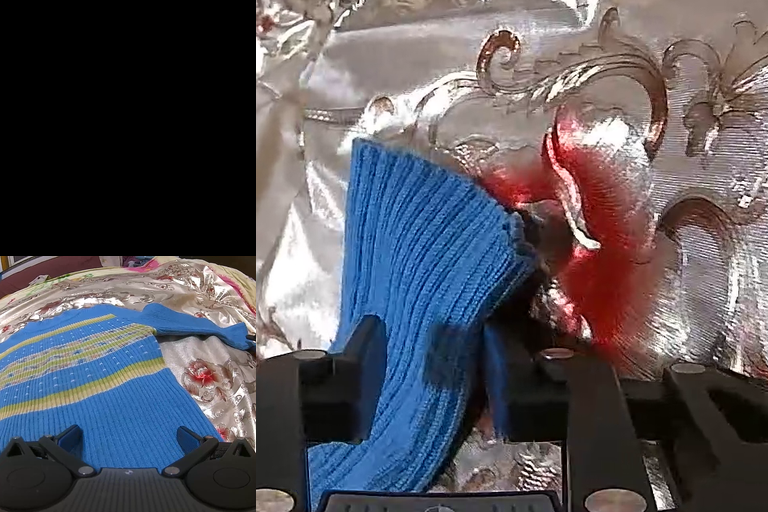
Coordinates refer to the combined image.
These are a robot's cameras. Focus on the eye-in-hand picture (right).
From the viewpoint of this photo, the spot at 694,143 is 125 mm away.
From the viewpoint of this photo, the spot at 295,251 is 272 mm away.
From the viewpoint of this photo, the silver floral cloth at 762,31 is 115 mm away.
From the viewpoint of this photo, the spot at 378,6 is 227 mm away.
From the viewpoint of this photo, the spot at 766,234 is 105 mm away.
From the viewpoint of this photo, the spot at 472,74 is 195 mm away.
